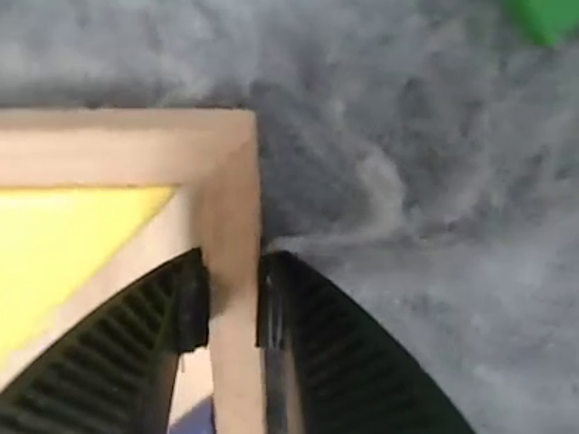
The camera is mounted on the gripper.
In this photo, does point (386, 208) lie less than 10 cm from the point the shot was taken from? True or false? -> False.
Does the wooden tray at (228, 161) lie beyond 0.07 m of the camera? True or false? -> True.
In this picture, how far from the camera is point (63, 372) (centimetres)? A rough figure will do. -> Around 9 cm.
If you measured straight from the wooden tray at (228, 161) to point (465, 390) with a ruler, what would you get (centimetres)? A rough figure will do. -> Looks like 8 cm.
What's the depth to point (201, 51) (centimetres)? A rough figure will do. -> The camera is 11 cm from point (201, 51).
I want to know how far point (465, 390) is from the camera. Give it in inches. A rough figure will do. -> 6 in, roughly.
